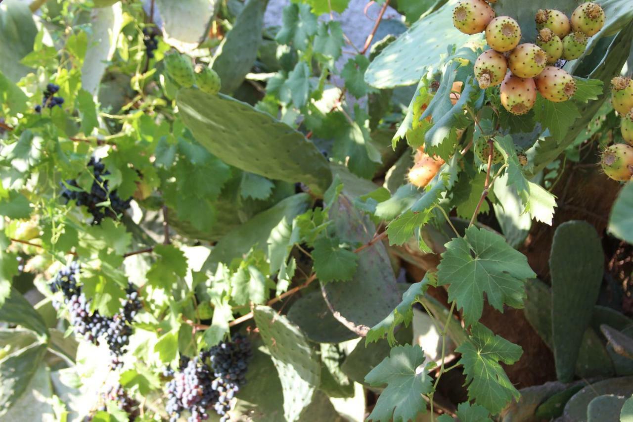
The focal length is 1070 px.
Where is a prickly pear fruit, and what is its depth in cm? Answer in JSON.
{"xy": [555, 84], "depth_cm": 133.8}
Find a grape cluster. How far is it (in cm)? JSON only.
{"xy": [94, 320], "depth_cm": 199.1}
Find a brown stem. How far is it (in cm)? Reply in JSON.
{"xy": [485, 184], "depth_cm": 140.3}
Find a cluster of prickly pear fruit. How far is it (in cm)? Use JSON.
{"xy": [191, 74], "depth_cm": 177.0}
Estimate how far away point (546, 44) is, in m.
1.358
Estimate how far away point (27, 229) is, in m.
2.096
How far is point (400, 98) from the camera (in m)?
2.240
